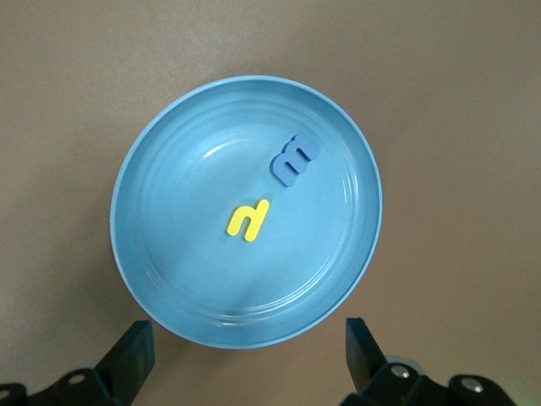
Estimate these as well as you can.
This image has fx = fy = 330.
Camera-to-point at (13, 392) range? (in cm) 10 centimetres
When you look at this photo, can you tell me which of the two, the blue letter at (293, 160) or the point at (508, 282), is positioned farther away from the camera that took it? the point at (508, 282)
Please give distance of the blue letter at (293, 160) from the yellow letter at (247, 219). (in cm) 6 centimetres
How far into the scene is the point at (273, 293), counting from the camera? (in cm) 27 centimetres
